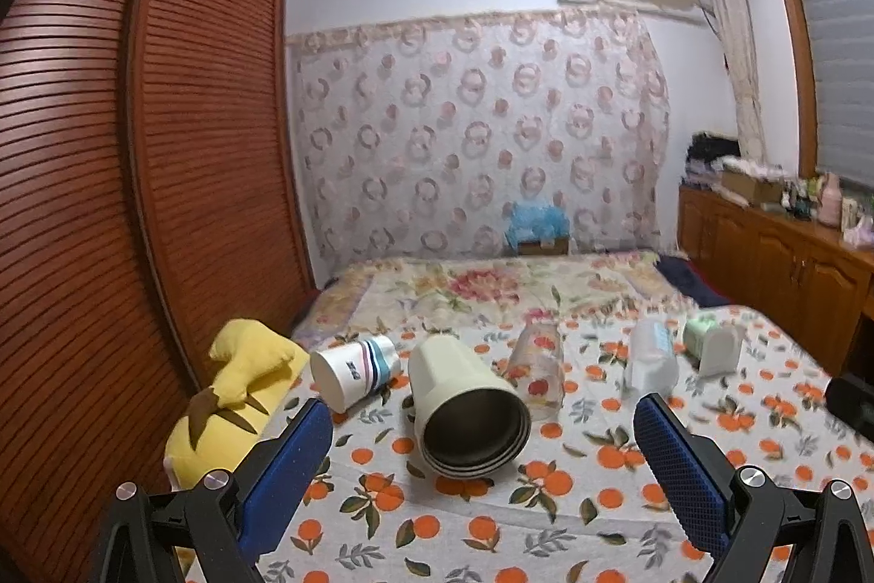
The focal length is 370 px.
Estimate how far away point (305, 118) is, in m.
1.92
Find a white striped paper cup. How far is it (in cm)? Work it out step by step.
Position in the image: (354, 370)
Edges: (348, 342), (365, 398)
Apparent size = √((365 − 348)² + (398 − 342)²) = 59 px
True size ≈ 6.1 cm
Depth = focal length × true size / apparent size = 370 × 6.1 / 59 = 38.3 cm
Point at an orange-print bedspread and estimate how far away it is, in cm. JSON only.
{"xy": [484, 549], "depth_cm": 22.0}
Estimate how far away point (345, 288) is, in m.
1.29
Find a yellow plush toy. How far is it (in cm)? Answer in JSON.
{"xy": [236, 398], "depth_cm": 48.0}
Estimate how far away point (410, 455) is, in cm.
31.0
